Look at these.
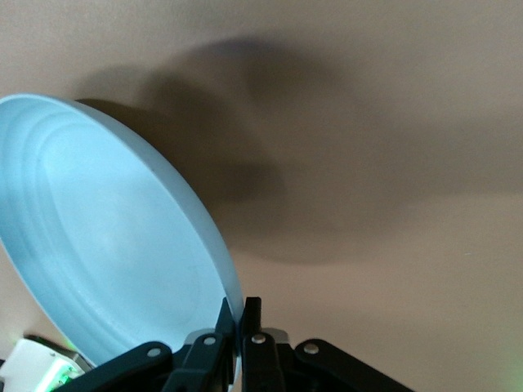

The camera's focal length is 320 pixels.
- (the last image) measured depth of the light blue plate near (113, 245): 18.8 centimeters
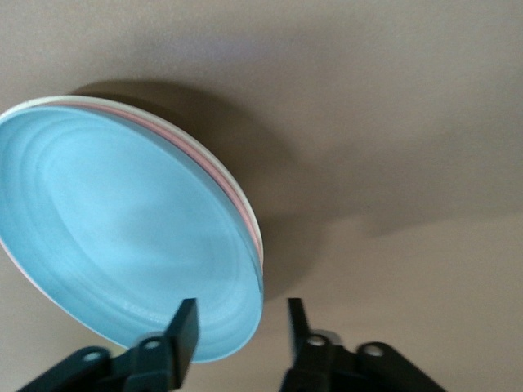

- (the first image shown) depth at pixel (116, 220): 17.6 centimeters
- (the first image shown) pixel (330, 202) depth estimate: 24.4 centimeters
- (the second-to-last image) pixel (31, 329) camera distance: 51.0 centimeters
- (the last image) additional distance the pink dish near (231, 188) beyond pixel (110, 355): 4.6 centimeters
